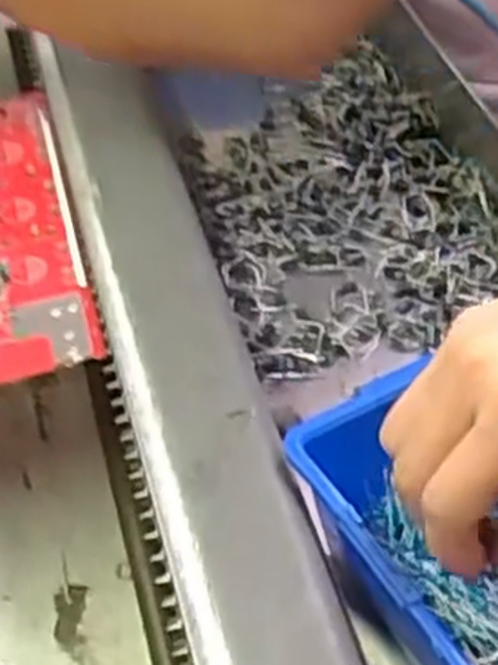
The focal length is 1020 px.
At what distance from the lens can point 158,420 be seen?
1.240 feet

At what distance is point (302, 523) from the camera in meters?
0.338

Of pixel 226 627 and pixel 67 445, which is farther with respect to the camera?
pixel 67 445

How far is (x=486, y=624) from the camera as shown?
35.1 centimetres

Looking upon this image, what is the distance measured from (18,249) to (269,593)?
224mm

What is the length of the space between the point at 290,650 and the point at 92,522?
199 mm

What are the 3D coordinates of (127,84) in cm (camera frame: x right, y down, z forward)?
(-6.0, -12.1, 52.7)

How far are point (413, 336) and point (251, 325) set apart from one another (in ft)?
0.247

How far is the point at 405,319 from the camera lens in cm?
48.0

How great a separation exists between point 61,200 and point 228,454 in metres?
0.185

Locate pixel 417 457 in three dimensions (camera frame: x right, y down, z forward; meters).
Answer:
(0.052, 0.039, 0.313)

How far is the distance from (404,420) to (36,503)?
9.30 inches

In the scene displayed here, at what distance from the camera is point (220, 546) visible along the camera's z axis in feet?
1.096

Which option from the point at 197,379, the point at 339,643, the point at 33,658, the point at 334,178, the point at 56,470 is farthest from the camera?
the point at 334,178

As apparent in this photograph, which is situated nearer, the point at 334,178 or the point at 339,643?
the point at 339,643

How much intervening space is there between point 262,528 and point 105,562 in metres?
0.156

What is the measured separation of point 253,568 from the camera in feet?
1.071

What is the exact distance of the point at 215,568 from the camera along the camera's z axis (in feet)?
1.080

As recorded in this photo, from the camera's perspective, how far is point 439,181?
55.3cm

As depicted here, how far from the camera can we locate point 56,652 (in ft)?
1.431

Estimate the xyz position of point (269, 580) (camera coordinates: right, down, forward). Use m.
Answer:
(0.007, 0.080, 0.322)

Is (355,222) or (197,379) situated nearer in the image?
(197,379)

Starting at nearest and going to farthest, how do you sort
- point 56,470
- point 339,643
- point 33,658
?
1. point 339,643
2. point 33,658
3. point 56,470
